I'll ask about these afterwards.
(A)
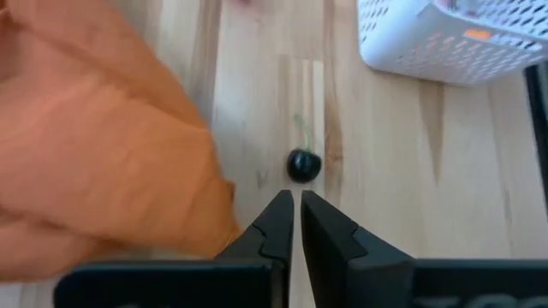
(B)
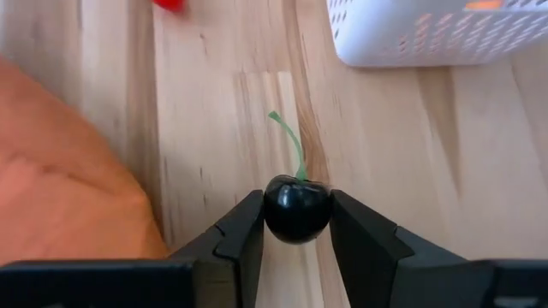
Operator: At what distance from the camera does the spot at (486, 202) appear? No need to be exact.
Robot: Looking through the camera, the spot at (486, 202) is about 190 mm away.
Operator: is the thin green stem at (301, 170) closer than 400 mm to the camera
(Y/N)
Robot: Y
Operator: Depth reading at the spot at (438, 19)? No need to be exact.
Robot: The photo places the spot at (438, 19) at a depth of 132 mm.
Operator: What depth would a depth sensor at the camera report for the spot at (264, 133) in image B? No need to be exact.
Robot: The z-distance from the camera to the spot at (264, 133) in image B is 178 mm.
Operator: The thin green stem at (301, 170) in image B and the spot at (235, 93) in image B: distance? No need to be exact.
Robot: distance from the thin green stem at (301, 170) in image B to the spot at (235, 93) in image B is roughly 66 mm
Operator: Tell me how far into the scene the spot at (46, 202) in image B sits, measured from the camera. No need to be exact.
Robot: From the lens, the spot at (46, 202) in image B is about 133 mm away.
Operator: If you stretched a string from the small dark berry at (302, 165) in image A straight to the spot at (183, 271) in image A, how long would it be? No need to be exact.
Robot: The actual distance between the small dark berry at (302, 165) in image A and the spot at (183, 271) in image A is close to 165 mm.
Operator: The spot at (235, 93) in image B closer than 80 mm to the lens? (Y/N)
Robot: N
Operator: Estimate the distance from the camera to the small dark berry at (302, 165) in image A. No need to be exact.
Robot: The depth of the small dark berry at (302, 165) in image A is 196 mm.
